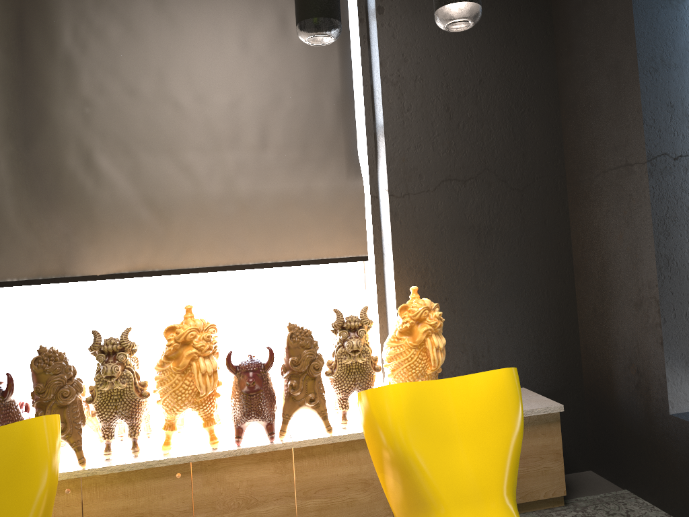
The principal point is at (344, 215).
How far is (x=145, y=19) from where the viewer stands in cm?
331

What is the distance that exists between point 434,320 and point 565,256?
116cm

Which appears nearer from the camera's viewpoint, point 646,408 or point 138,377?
point 138,377

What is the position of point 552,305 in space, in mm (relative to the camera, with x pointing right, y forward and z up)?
(1214, 3482, -526)

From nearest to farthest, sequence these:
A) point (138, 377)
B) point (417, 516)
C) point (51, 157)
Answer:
point (417, 516)
point (138, 377)
point (51, 157)

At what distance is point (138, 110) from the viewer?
327 cm

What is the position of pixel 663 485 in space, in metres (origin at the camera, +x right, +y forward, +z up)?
(1.55, 2.89, -1.31)

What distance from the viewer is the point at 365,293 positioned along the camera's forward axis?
3.75 meters

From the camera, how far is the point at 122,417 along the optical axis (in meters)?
2.61

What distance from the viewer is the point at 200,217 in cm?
330

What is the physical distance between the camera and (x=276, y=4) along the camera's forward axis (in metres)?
3.48

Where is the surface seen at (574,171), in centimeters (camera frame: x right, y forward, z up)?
(134, 347, 26)

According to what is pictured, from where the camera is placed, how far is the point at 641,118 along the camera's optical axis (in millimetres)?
2903

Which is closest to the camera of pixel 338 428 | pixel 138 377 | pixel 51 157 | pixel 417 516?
pixel 417 516

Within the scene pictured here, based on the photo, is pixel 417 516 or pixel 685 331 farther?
pixel 685 331

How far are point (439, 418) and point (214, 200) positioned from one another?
5.79 ft

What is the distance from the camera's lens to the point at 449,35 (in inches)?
136

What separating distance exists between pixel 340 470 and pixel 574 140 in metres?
2.22

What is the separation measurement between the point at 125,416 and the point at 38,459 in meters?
0.64

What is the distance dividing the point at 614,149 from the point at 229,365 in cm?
222

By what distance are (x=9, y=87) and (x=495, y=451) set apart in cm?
297

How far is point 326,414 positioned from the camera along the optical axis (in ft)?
9.06

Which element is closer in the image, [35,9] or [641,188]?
[641,188]
